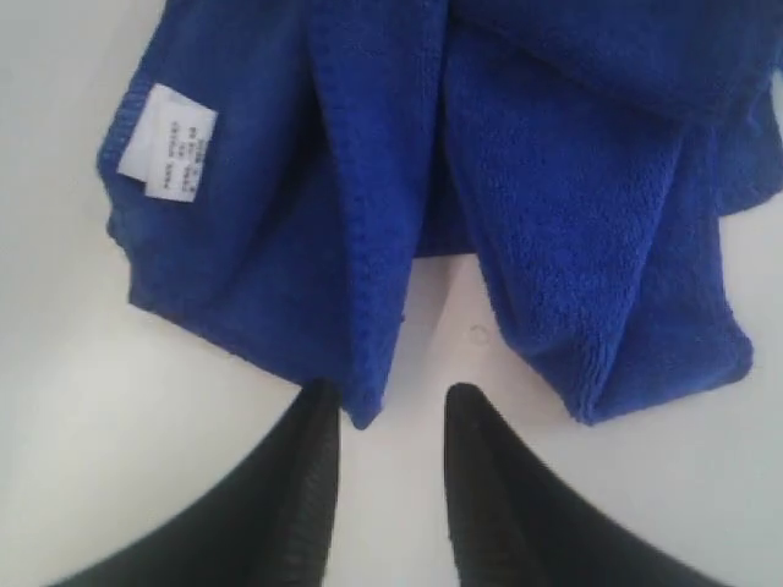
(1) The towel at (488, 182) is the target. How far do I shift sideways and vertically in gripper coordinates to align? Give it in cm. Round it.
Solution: It's 3 cm to the right and 4 cm up in the gripper's frame.
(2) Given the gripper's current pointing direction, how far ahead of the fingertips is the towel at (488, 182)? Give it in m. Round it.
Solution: It's 0.05 m.
